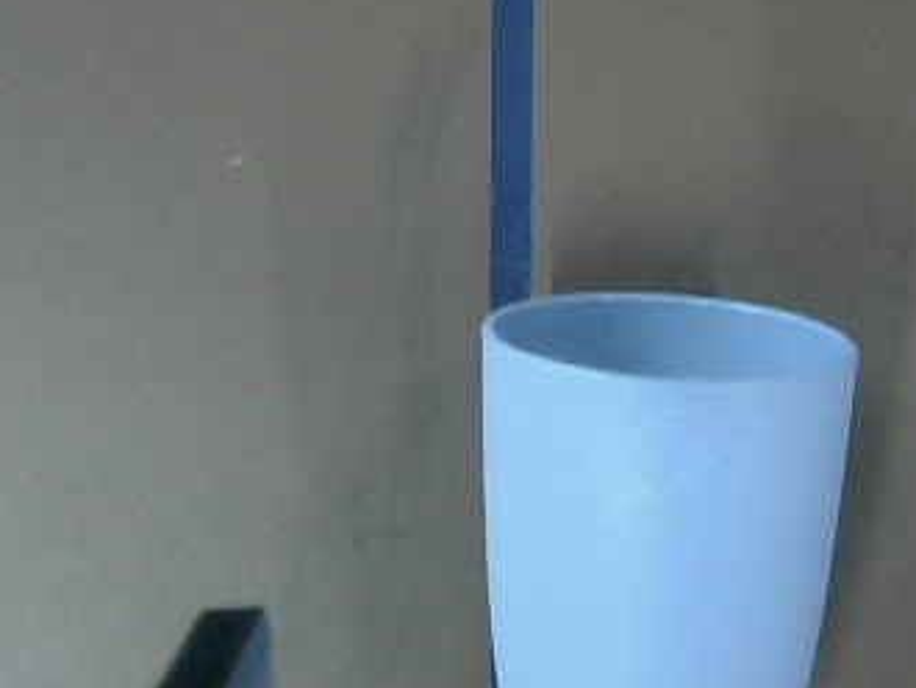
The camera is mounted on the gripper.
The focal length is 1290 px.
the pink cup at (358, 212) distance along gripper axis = Pink cup not visible.
scale position in the image = Can't see any scale.
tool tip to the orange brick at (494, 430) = Not in the image.
